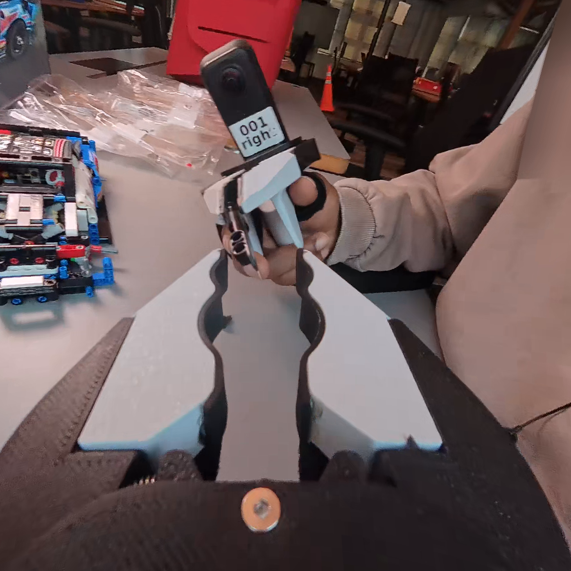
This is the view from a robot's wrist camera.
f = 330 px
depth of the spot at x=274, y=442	21.2 centimetres.
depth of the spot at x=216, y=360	8.1 centimetres.
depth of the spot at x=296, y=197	21.7 centimetres.
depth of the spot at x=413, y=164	126.8 centimetres.
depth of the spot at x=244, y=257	13.8 centimetres.
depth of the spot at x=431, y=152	117.3 centimetres.
